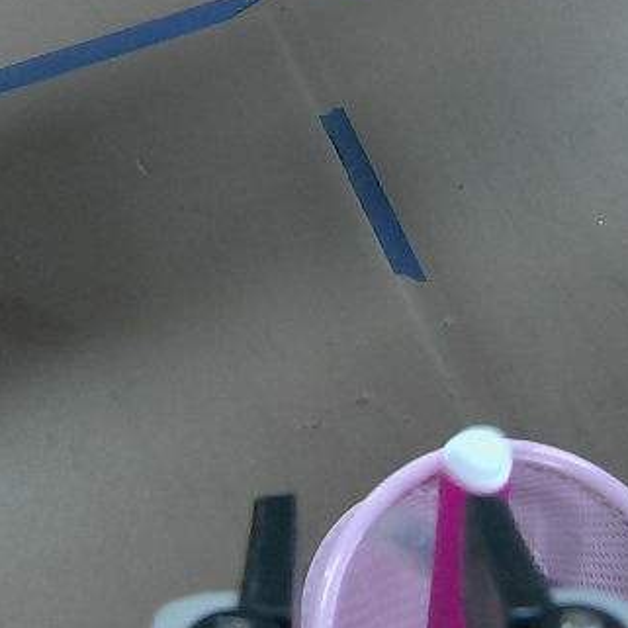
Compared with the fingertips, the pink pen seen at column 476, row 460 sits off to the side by 22mm right.
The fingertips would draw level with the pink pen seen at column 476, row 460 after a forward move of 31mm.
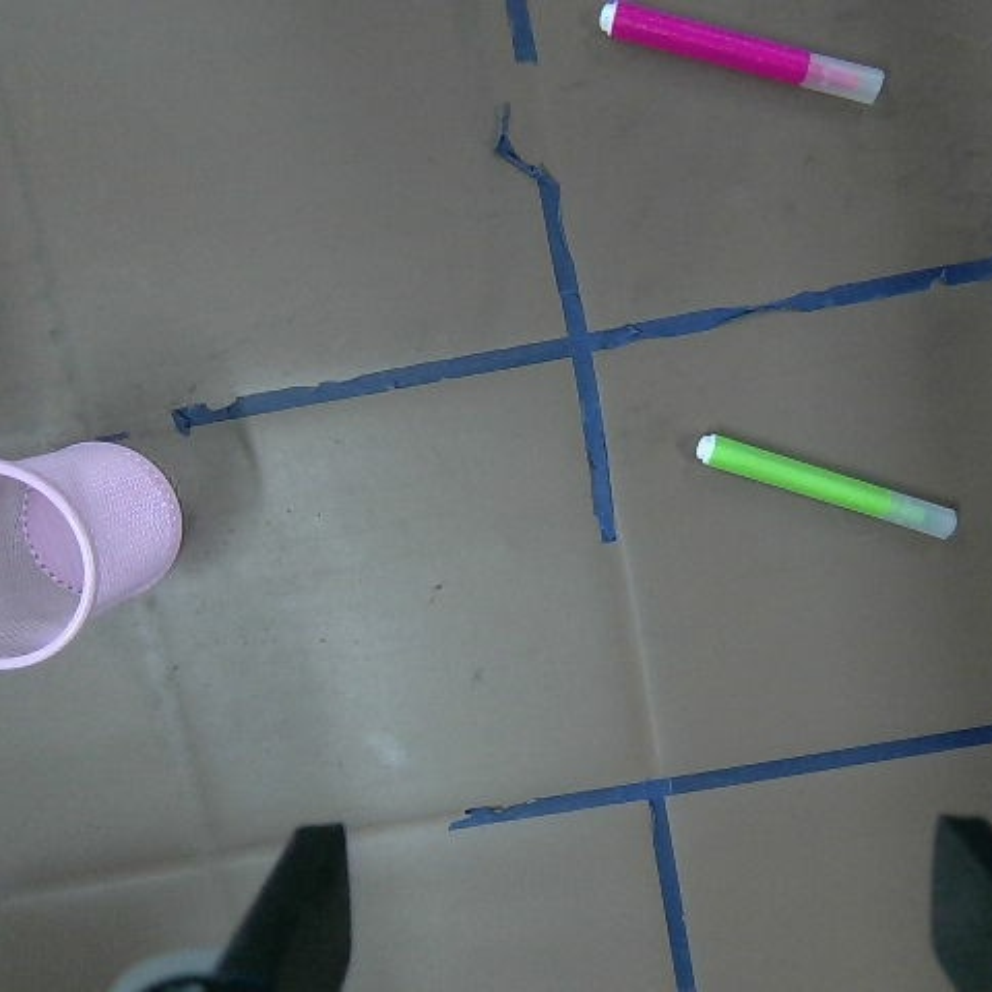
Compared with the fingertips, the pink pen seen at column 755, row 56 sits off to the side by 75mm right.
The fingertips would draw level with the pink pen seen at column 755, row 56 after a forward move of 303mm.
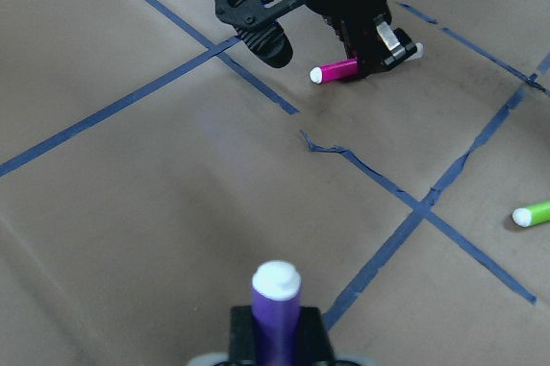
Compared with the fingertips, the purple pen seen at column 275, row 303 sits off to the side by 3mm left.
